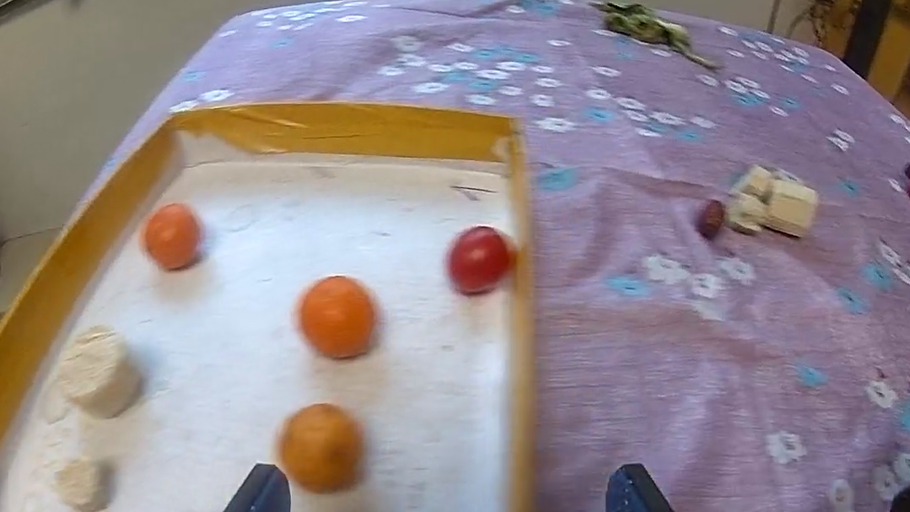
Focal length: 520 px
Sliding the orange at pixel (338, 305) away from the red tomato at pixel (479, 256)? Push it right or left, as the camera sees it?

Left

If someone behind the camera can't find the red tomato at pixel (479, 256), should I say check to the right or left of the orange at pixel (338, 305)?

Right

